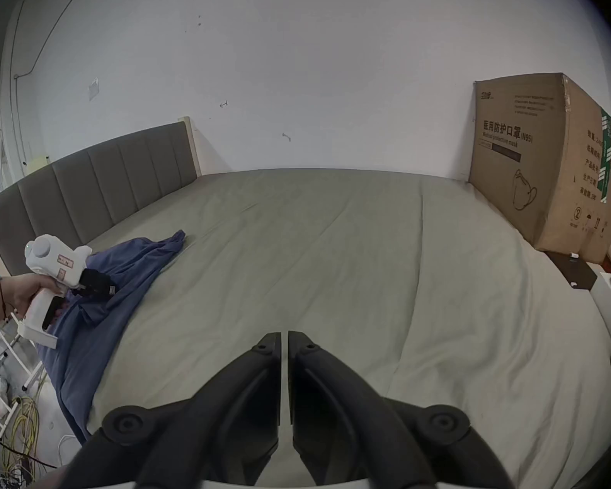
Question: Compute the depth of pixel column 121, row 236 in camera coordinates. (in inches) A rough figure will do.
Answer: 23 in

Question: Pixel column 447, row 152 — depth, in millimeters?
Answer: 854 mm

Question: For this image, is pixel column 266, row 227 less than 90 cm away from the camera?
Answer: yes

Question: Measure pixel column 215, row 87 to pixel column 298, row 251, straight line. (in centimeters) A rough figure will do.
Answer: 109 cm

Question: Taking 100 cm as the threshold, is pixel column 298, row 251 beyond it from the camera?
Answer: no

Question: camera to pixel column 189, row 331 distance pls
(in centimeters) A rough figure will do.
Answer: 28 cm

